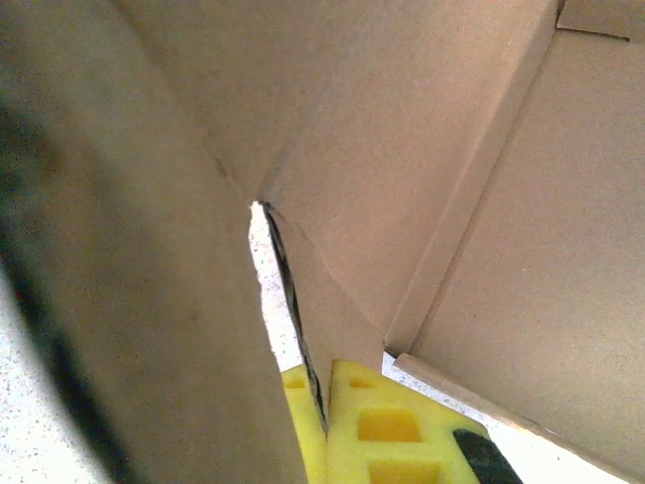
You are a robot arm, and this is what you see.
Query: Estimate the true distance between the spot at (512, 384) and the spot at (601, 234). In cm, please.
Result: 9.8 cm
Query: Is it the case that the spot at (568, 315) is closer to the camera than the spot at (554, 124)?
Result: yes
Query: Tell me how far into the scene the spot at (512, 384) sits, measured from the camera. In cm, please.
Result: 21.7 cm
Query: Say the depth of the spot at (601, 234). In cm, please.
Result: 21.9 cm
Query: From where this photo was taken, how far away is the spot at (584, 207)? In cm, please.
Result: 22.5 cm
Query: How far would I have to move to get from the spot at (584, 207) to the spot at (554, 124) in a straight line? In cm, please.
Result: 5.7 cm
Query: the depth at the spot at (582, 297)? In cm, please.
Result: 21.1 cm
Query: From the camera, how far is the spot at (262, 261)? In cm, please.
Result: 30.9 cm
